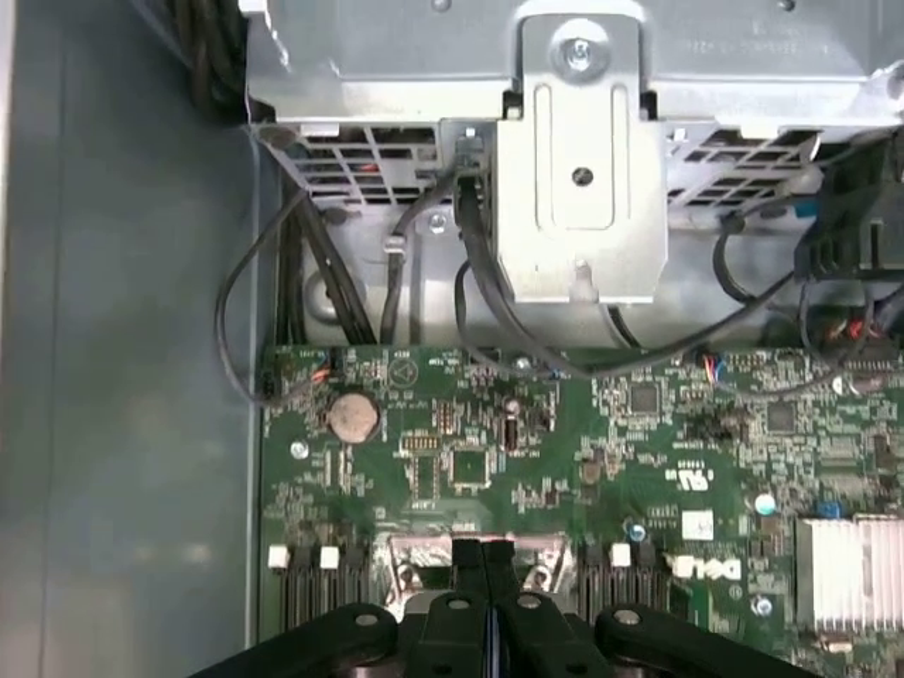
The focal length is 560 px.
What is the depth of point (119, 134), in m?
0.135
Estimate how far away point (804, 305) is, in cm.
22.9
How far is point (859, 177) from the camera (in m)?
0.174
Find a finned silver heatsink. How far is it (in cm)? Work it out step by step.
Location: (849, 558)
Edges: (849, 521), (849, 630)
Span in the image = 630 - 521 = 109 px
Physical span ≈ 4.4 cm
Distance = focal length · physical span / span in the image = 560 · 4.4 / 109 = 22.6 cm
